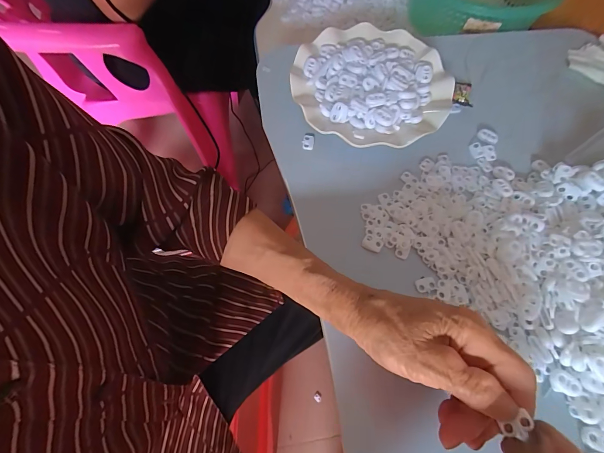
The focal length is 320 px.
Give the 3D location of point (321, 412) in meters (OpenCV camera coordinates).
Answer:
(0.052, 0.493, 0.854)

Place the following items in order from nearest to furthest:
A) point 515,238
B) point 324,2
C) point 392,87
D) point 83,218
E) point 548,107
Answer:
point 83,218, point 515,238, point 392,87, point 548,107, point 324,2

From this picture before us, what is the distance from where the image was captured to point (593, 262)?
0.274 m

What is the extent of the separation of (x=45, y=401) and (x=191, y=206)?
0.168m

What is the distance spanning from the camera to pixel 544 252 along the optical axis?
28.5 cm

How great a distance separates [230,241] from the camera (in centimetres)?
28.2

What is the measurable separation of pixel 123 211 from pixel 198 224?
0.062 meters

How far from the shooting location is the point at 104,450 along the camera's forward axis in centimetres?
24.0

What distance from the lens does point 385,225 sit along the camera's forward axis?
0.311m

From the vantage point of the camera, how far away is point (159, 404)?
11.12 inches

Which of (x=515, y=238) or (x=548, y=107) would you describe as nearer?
(x=515, y=238)

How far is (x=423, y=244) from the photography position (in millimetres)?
301

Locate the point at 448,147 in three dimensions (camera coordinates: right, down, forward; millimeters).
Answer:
(162, -87, 356)

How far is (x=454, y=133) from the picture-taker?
0.366 m

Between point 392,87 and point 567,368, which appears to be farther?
point 392,87

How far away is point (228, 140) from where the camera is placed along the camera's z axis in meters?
1.169

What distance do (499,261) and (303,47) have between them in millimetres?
310

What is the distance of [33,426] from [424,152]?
1.256 feet

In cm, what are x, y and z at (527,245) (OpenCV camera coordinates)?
(20.4, 1.7, 29.0)

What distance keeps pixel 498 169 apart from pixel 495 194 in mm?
35

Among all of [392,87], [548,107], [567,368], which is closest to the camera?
[567,368]

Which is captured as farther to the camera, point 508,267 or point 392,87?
point 392,87

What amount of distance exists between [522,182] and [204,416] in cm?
43.6
